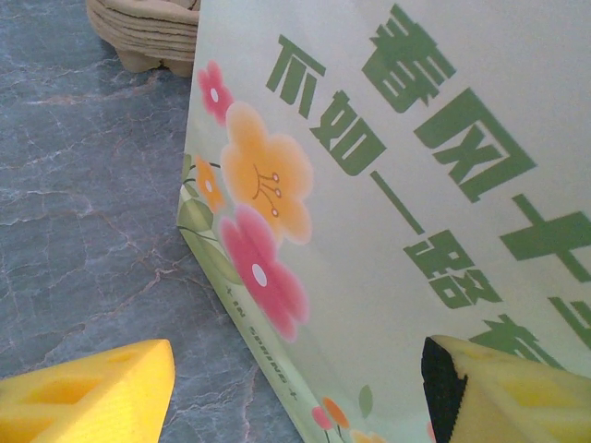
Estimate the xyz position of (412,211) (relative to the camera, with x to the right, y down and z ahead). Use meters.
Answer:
(0.031, -0.003, 0.092)

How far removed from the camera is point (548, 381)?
2.67 inches

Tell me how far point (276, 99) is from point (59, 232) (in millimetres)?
202

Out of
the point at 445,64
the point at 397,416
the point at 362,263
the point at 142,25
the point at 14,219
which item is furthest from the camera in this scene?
the point at 142,25

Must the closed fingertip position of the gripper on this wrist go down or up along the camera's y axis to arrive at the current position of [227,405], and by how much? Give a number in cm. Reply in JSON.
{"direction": "down", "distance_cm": 8.2}

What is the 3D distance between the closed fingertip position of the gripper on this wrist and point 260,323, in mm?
113

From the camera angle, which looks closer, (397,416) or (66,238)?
(397,416)

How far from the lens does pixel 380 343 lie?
4.88 inches

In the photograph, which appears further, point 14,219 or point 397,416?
point 14,219

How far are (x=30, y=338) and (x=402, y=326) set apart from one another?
0.704 feet

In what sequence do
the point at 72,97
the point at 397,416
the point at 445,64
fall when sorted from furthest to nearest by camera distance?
1. the point at 72,97
2. the point at 397,416
3. the point at 445,64

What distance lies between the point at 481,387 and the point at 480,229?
0.107 feet

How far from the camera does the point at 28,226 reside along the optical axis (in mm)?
237

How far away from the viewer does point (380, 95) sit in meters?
0.086

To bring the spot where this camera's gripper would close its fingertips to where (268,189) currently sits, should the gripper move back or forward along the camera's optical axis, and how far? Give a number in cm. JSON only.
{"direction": "forward", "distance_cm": 4.5}

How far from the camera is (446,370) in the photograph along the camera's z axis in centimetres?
7.9

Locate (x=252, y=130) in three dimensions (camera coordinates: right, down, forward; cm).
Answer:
(-1.4, -3.3, 13.2)

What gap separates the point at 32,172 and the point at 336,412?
0.253 metres

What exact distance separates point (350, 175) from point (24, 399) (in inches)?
3.46

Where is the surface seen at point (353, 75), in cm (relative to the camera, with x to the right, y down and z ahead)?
(1.5, -3.7, 9.0)

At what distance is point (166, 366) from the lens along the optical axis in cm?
9.1

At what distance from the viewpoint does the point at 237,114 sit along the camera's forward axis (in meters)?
0.135

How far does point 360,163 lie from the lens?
9.9 cm

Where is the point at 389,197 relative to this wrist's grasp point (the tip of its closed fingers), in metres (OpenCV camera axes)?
(0.025, -0.041, 0.002)

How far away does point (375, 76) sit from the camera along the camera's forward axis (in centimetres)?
8.5

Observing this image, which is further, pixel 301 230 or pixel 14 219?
pixel 14 219

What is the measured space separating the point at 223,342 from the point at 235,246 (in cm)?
9.5
